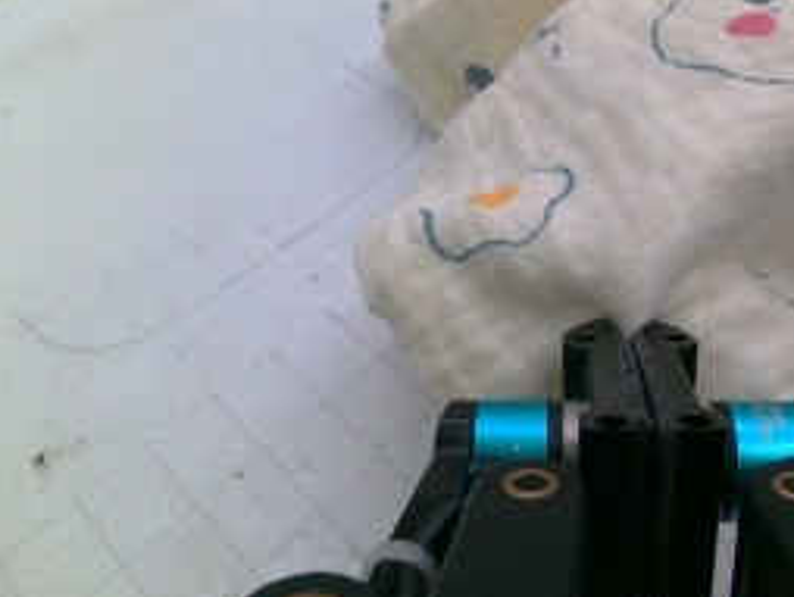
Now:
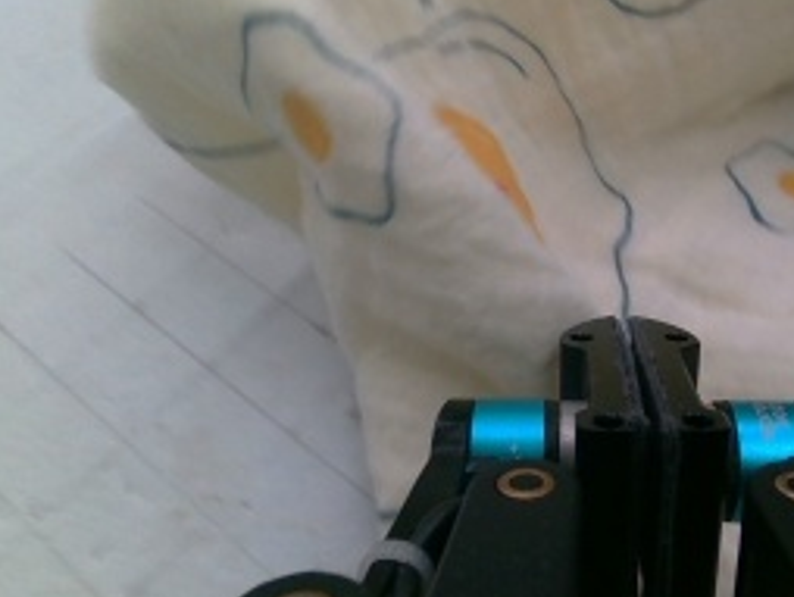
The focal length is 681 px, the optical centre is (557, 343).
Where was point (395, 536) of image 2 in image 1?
on the gripper
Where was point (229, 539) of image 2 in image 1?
hidden
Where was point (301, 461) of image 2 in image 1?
hidden
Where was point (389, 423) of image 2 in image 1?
hidden
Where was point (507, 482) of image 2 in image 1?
on the gripper
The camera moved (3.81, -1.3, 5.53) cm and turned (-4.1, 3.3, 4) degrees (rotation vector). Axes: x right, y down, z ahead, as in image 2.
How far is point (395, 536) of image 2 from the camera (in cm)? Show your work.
Match in image 1: it moves with the camera, so can't triangulate
Depth by eye ≈ 6.9 cm
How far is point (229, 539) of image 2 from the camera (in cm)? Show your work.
Match in image 1: hidden, so can't triangulate
Depth by eye ≈ 11.8 cm
